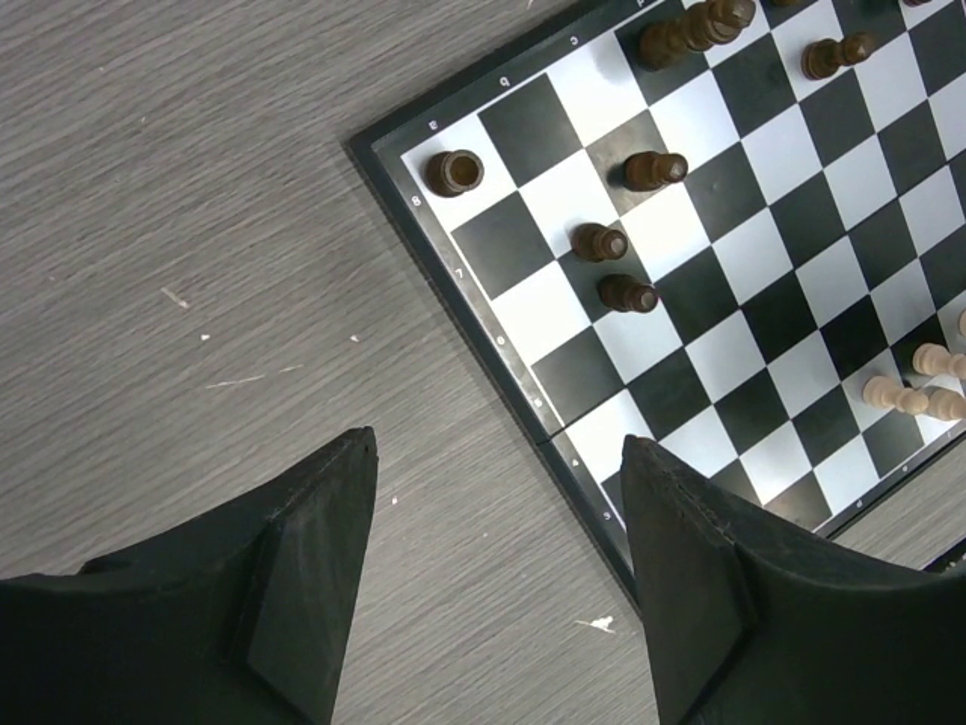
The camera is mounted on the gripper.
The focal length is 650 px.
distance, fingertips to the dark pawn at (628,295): 12 centimeters.
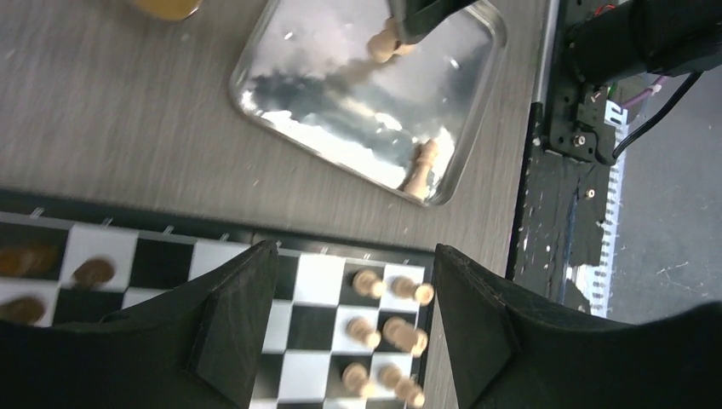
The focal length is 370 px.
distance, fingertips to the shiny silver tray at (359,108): 16 centimeters.
